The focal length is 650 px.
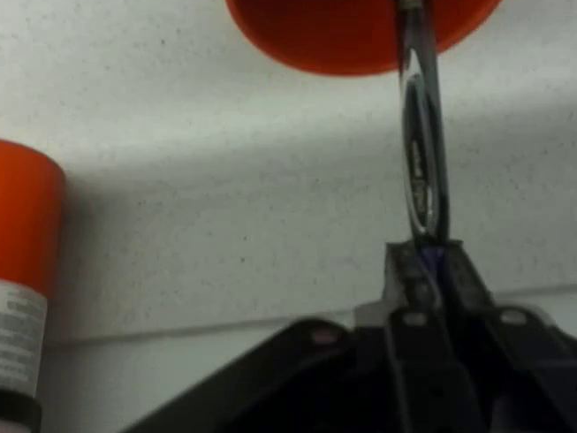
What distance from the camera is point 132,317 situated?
1.404 ft

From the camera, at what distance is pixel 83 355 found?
1.394ft

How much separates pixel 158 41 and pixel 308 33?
0.144 metres

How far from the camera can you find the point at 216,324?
41.9cm

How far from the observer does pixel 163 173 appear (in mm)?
445

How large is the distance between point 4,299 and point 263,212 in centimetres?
17.1

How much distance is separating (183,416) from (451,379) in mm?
42

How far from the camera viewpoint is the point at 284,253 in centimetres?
43.4

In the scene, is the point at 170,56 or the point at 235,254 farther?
the point at 235,254

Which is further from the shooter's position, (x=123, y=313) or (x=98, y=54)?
(x=123, y=313)

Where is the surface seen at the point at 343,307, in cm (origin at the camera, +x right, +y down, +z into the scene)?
(3.5, 5.8, 41.2)

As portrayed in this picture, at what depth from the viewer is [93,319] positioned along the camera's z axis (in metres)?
0.431

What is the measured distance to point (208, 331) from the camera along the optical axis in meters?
0.420

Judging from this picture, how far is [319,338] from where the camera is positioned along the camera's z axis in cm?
11.9

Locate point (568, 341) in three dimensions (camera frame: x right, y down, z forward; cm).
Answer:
(5.4, 2.4, 12.5)

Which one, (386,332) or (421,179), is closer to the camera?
(386,332)

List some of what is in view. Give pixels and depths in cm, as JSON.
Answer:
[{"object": "pen", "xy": [421, 92], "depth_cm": 16.4}]

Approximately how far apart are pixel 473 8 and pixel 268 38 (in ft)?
0.208
